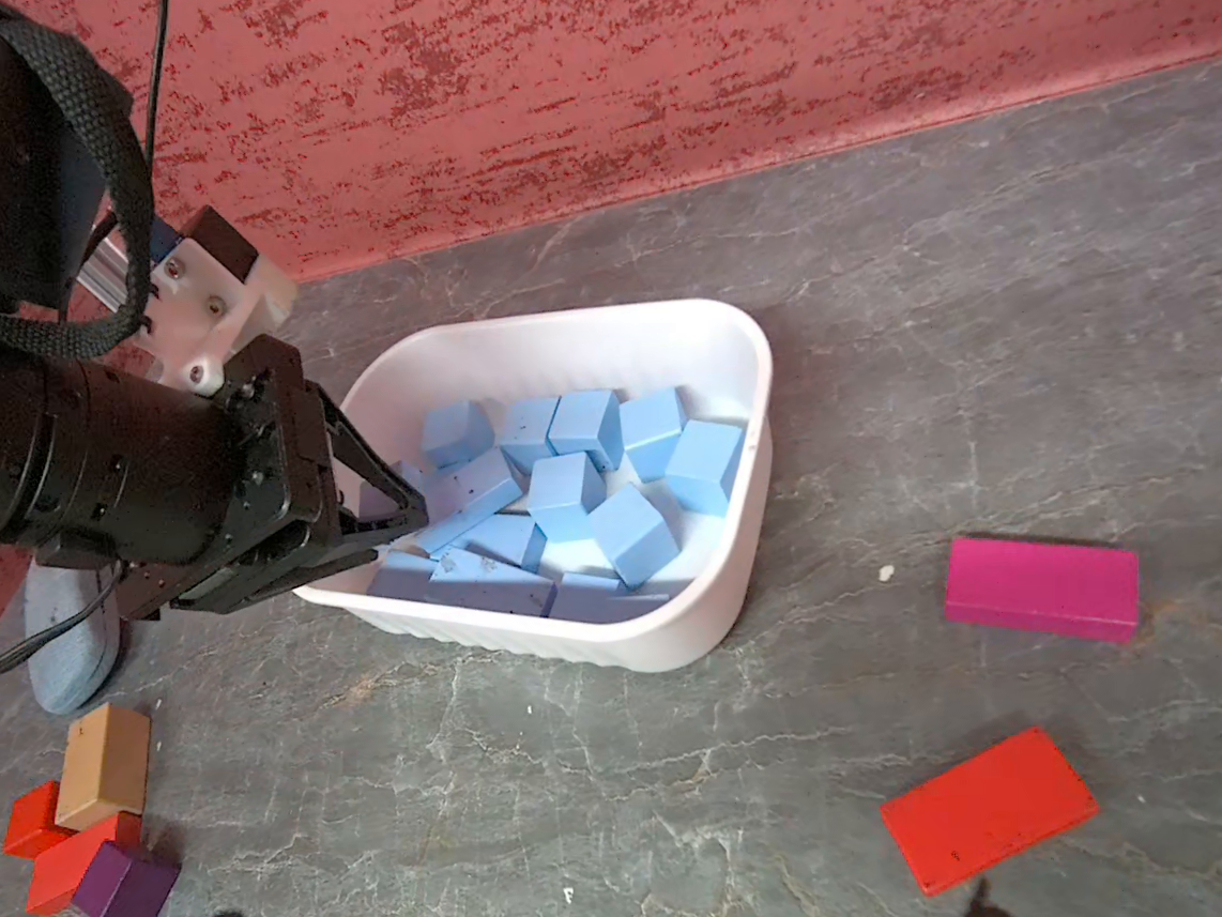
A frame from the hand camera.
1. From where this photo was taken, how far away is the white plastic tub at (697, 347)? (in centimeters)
35.2 cm
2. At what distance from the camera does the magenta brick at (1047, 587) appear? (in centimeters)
26.4 cm
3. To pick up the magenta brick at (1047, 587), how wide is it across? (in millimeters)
31 mm
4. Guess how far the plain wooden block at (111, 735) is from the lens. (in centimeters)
41.1 cm
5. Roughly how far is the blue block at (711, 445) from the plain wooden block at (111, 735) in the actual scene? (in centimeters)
36.7 cm
